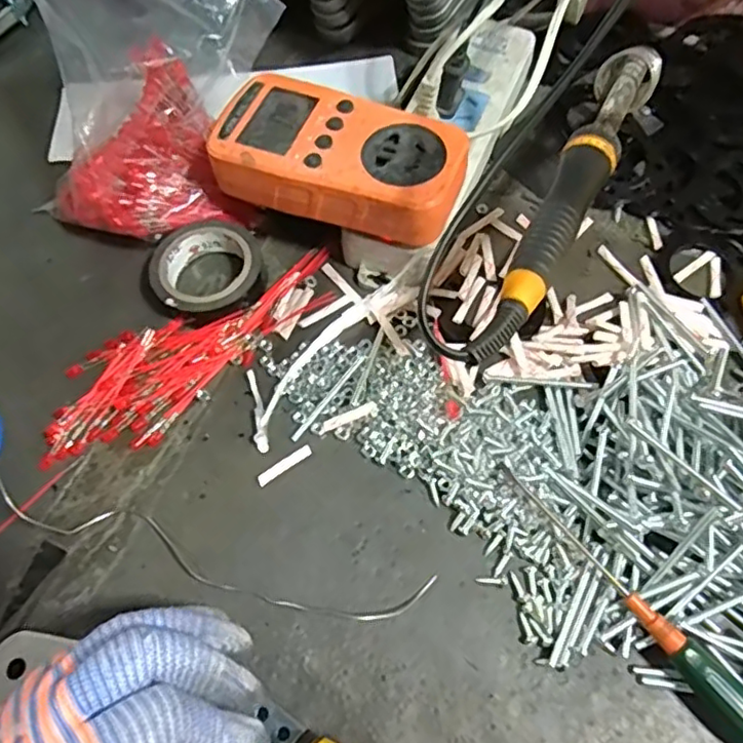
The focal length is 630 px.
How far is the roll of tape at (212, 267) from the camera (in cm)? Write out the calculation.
Opposite edges: (147, 266), (262, 266)
Real size ~ 6.5 cm
Size in the image = 262 - 147 = 115 px
Distance = focal length * real size / size in the image = 630 * 6.5 / 115 = 35.6 cm
